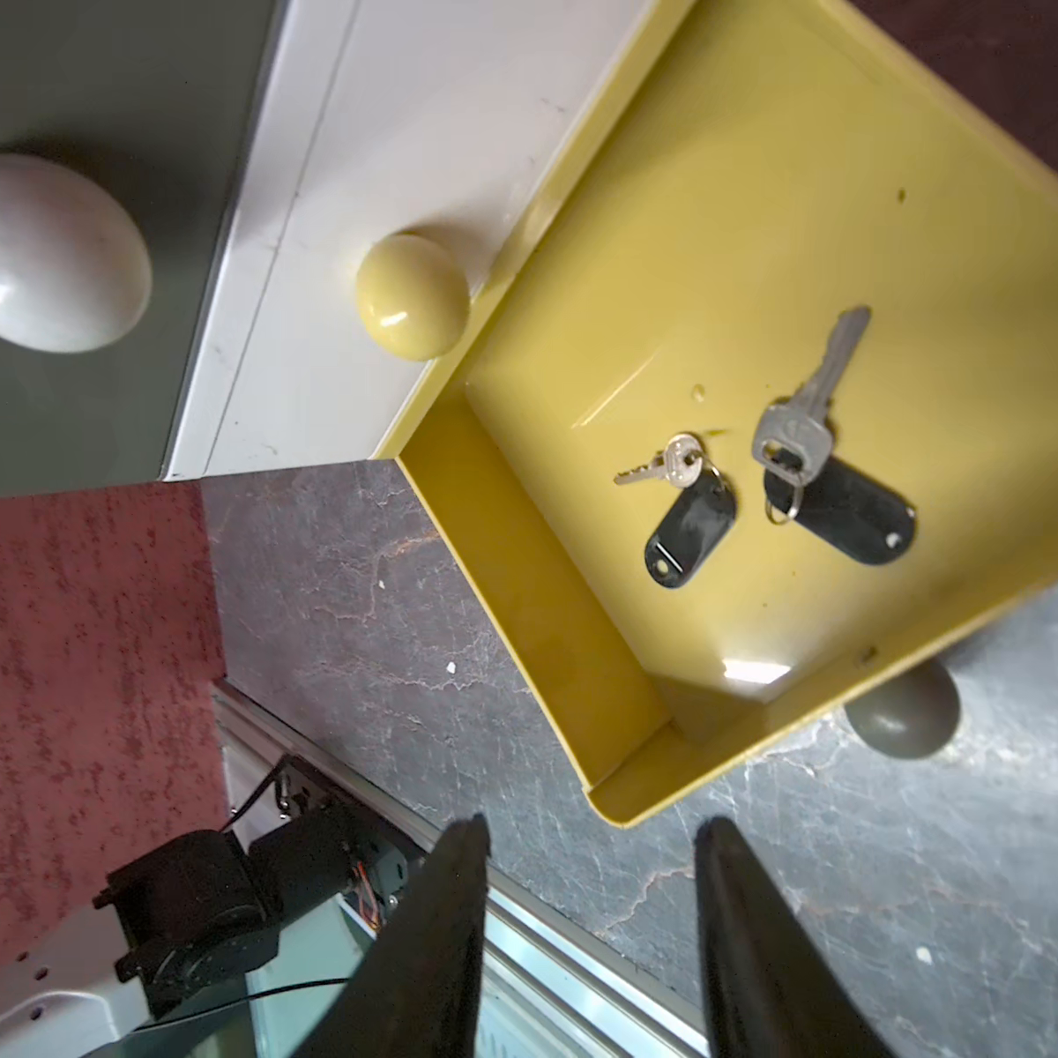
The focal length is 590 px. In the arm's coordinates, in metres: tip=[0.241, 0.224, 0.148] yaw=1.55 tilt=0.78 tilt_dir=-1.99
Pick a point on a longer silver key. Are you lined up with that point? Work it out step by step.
Longer silver key: at (799, 431)
Where the gripper would land if it went straight down: (865, 625)
Error right in the picture: about -0.024 m
Error up in the picture: about 0.059 m
Picture right, in the arm's axes = (cos(yaw), sin(yaw)) = (cos(1.55), sin(1.55)) = (0.021, 1.000)
Picture up, in the arm's axes = (-sin(yaw), cos(yaw)) = (-1.000, 0.021)
Move = error right * picture right + error up * picture up = -0.024 * (0.021, 1.000) + 0.059 * (-1.000, 0.021) = (-0.060, -0.023) m
New position = tip + move = (0.241, 0.224) + (-0.060, -0.023) = (0.181, 0.201) m
Distance to move = sqrt((-0.060)^2 + (-0.023)^2) = 0.064 m
Lined up (within 0.02 m)? 0.064 >= 0.02, so no
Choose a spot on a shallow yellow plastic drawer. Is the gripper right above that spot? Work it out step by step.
Shallow yellow plastic drawer: at (937, 275)
Where the gripper would land if it went straight down: (865, 625)
Error right in the picture: about 0.012 m
Error up in the picture: about 0.099 m
Picture right, in the arm's axes = (cos(yaw), sin(yaw)) = (cos(1.55), sin(1.55)) = (0.021, 1.000)
Picture up, in the arm's axes = (-sin(yaw), cos(yaw)) = (-1.000, 0.021)
Move = error right * picture right + error up * picture up = 0.012 * (0.021, 1.000) + 0.099 * (-1.000, 0.021) = (-0.099, 0.014) m
New position = tip + move = (0.241, 0.224) + (-0.099, 0.014) = (0.142, 0.238) m
Distance to move = sqrt((-0.099)^2 + 0.014^2) = 0.100 m
Lined up (within 0.02 m)? 0.100 >= 0.02, so no
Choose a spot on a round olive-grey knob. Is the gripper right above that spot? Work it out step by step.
Round olive-grey knob: at (902, 725)
Where the gripper would land if it went straight down: (865, 625)
Error right in the picture: about 0.022 m
Error up in the picture: about -0.010 m
Picture right, in the arm's axes = (cos(yaw), sin(yaw)) = (cos(1.55), sin(1.55)) = (0.021, 1.000)
Picture up, in the arm's axes = (-sin(yaw), cos(yaw)) = (-1.000, 0.021)
Move = error right * picture right + error up * picture up = 0.022 * (0.021, 1.000) + (-0.010) * (-1.000, 0.021) = (0.010, 0.022) m
New position = tip + move = (0.241, 0.224) + (0.010, 0.022) = (0.251, 0.246) m
Distance to move = sqrt(0.010^2 + 0.022^2) = 0.024 m
Lined up (within 0.02 m)? 0.024 >= 0.02, so no
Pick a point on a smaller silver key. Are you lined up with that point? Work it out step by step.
Smaller silver key: at (684, 463)
Where the gripper would land if it went straight down: (865, 625)
Error right in the picture: about -0.067 m
Error up in the picture: about 0.046 m
Picture right, in the arm's axes = (cos(yaw), sin(yaw)) = (cos(1.55), sin(1.55)) = (0.021, 1.000)
Picture up, in the arm's axes = (-sin(yaw), cos(yaw)) = (-1.000, 0.021)
Move = error right * picture right + error up * picture up = -0.067 * (0.021, 1.000) + 0.046 * (-1.000, 0.021) = (-0.047, -0.066) m
New position = tip + move = (0.241, 0.224) + (-0.047, -0.066) = (0.194, 0.158) m
Distance to move = sqrt((-0.047)^2 + (-0.066)^2) = 0.081 m
Lined up (within 0.02 m)? 0.081 >= 0.02, so no
